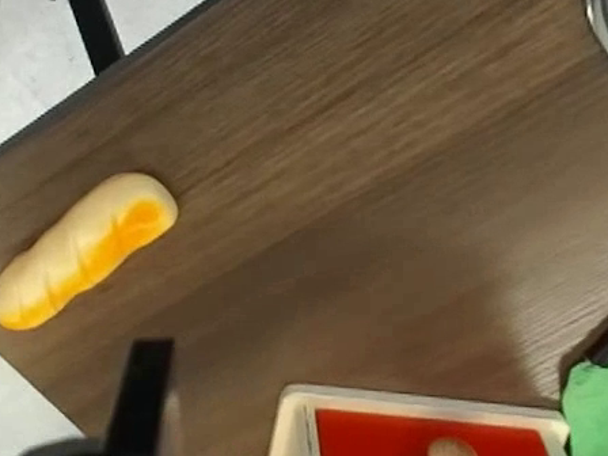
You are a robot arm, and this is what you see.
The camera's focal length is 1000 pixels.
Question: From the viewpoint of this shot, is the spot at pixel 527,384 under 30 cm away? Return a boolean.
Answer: false

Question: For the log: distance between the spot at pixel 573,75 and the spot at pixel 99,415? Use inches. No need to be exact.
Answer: 11

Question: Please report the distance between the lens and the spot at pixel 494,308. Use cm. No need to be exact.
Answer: 49

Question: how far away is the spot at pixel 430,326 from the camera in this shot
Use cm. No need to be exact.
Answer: 49

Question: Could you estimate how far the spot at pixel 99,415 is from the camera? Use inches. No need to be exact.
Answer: 20

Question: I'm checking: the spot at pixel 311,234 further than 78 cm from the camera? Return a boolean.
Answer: false

